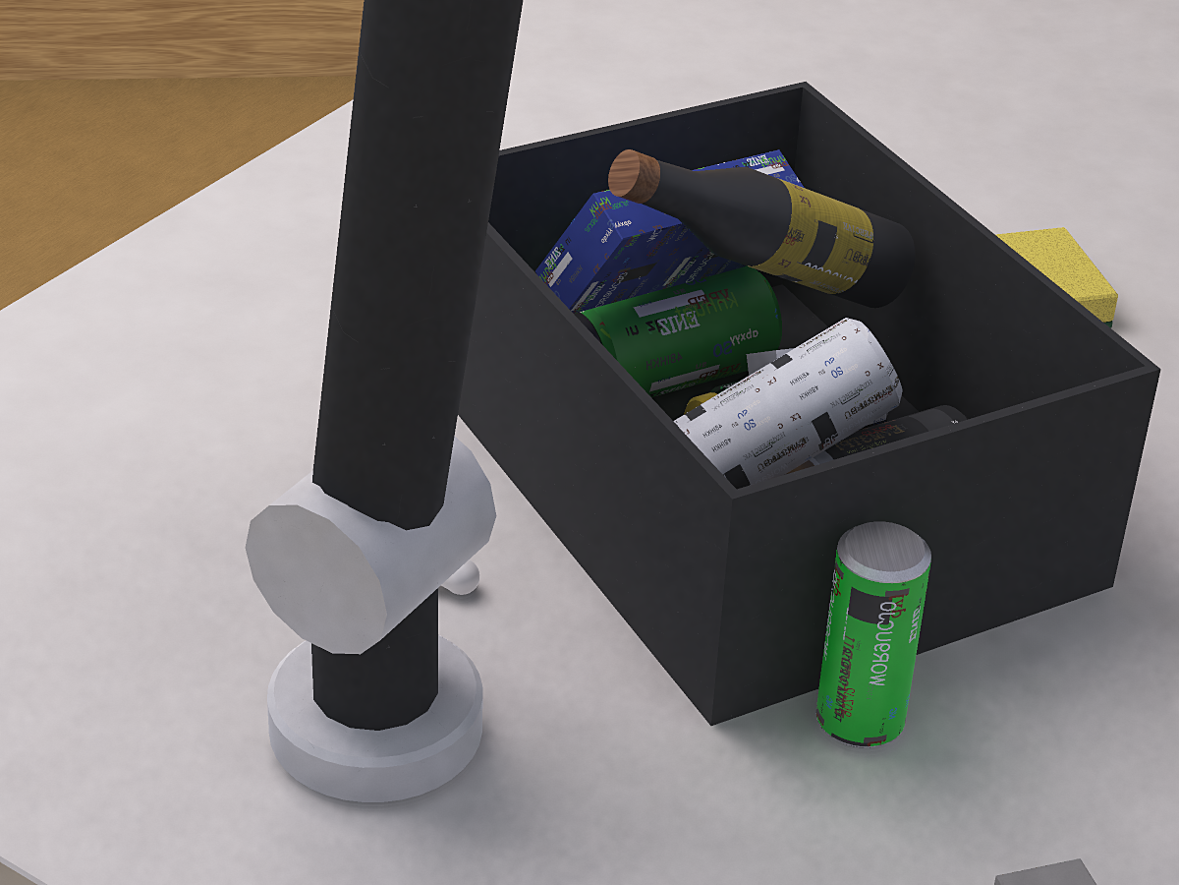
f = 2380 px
### Estimate the true distance between the spot at x=800, y=335 and the can at x=872, y=633. In feet, please. Format: JSON
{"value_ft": 1.5}

### Estimate the true distance between the bottle at x=775, y=226 and the jar at x=690, y=329. In feet, please. Format: JSON
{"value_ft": 0.5}

### Estimate the true distance between the spot at x=698, y=707 and the spot at x=621, y=314. In feet, please. Format: JSON
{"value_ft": 1.1}

### Estimate the true distance between the spot at x=854, y=417 and the spot at x=1093, y=178. In feet, please. Format: JSON
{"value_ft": 1.9}

### Estimate the true distance between the spot at x=1175, y=758 and the spot at x=1043, y=291. In feet, please. Format: JSON
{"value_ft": 1.0}

### How far is the spot at x=800, y=335 from me, looking through this camera in feet? Format: JSON
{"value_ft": 5.7}

